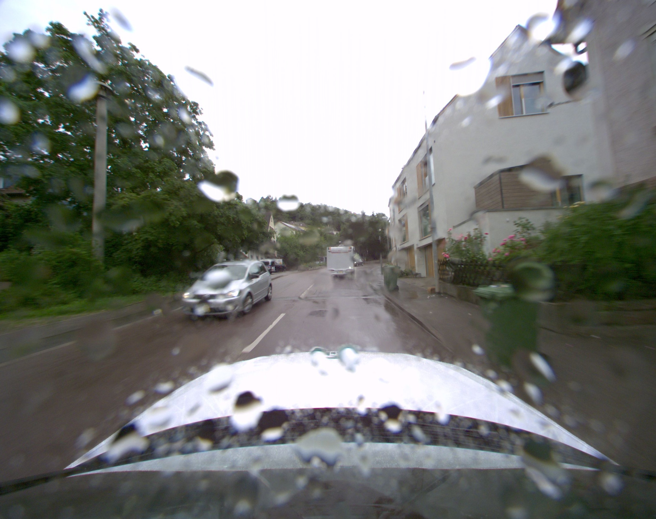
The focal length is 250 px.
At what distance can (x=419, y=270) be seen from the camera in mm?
18315

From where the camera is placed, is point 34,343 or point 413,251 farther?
point 413,251

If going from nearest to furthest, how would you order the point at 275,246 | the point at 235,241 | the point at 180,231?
the point at 180,231 → the point at 235,241 → the point at 275,246

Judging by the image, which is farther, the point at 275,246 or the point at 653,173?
the point at 275,246

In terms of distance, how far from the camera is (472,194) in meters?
13.2

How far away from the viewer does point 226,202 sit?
13.3 m

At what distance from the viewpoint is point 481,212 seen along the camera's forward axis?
10.1 metres

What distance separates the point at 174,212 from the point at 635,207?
44.9ft

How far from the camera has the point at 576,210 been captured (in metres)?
5.23

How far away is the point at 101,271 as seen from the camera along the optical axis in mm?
10157

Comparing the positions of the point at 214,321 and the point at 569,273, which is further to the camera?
the point at 214,321

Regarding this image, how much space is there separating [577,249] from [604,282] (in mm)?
675

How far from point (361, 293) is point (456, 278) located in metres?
4.18

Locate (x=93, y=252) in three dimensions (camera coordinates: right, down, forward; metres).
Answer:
(-9.99, -0.25, 10.23)

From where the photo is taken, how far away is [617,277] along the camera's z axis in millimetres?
3958

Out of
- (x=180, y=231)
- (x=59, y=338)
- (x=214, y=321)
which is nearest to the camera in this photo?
(x=59, y=338)

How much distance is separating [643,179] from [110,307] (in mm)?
13746

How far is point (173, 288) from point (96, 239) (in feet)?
12.7

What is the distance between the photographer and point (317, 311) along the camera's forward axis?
7322 millimetres

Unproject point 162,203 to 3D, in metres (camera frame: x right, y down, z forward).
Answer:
(-7.69, -2.44, 11.11)

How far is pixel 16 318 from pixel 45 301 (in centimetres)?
101

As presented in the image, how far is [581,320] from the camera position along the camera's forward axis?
4.29 metres

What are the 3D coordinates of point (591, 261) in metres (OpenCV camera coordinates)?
(4.56, 0.06, 4.33)
